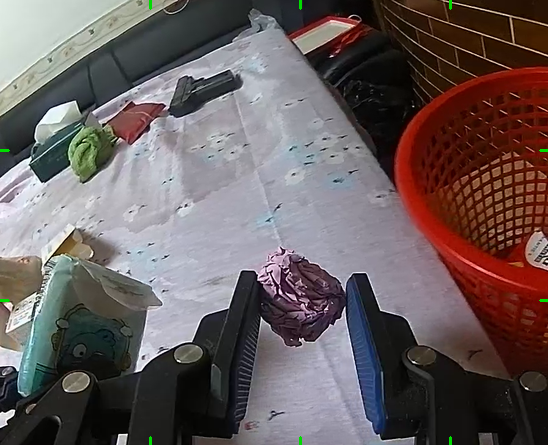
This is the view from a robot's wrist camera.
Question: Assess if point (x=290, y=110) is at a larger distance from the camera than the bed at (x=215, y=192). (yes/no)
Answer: yes

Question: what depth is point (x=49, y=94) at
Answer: 154.4 cm

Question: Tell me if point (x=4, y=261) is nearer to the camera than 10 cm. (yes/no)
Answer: no

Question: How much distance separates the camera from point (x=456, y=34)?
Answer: 63.6 cm

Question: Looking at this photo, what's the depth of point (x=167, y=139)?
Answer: 46.8 cm

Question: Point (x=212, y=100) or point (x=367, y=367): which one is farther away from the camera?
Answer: point (x=212, y=100)

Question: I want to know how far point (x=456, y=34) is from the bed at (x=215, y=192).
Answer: 62.7 cm

